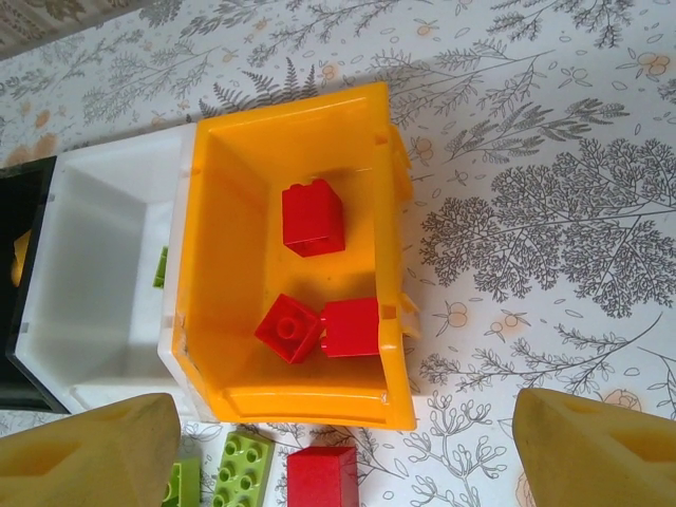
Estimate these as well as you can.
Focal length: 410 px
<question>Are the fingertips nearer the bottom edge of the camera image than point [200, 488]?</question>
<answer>No.</answer>
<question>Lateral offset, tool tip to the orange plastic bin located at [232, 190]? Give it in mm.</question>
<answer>About 70mm to the left, I think.</answer>
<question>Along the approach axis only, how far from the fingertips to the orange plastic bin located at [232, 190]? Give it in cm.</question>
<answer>Approximately 18.9cm.</answer>
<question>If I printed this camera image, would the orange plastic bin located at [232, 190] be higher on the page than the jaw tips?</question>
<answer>Yes.</answer>
